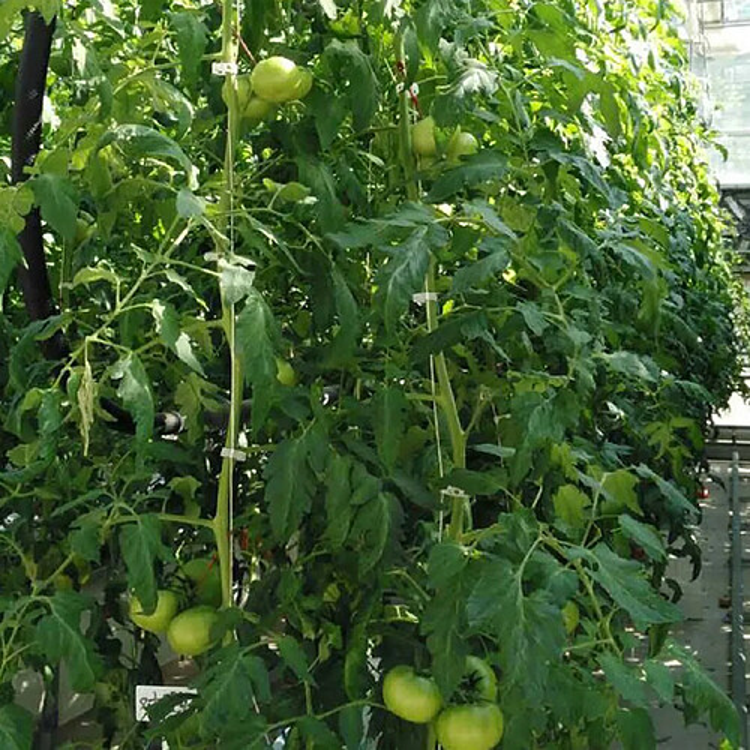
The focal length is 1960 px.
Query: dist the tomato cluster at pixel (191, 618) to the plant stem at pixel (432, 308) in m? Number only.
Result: 0.48
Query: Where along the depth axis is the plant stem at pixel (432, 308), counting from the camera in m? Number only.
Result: 2.40
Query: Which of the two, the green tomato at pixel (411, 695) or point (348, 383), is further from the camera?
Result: point (348, 383)
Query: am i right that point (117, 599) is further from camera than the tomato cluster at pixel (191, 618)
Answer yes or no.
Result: Yes
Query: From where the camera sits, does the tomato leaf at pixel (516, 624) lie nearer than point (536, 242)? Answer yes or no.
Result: Yes
